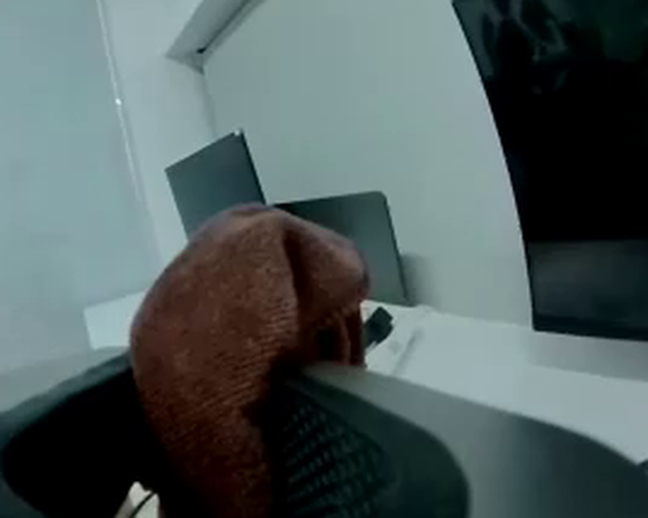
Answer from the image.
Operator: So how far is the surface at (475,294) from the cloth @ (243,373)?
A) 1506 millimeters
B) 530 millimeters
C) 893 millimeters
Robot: C)
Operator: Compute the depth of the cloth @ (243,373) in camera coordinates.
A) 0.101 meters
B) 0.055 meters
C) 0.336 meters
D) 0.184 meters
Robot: A)
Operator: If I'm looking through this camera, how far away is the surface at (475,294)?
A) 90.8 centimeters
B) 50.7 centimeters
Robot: A)
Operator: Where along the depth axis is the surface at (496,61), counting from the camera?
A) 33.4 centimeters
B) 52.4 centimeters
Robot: A)
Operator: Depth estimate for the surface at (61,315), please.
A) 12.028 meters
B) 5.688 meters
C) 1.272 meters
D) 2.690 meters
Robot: C)
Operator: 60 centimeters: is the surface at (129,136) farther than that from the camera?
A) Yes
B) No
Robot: A)
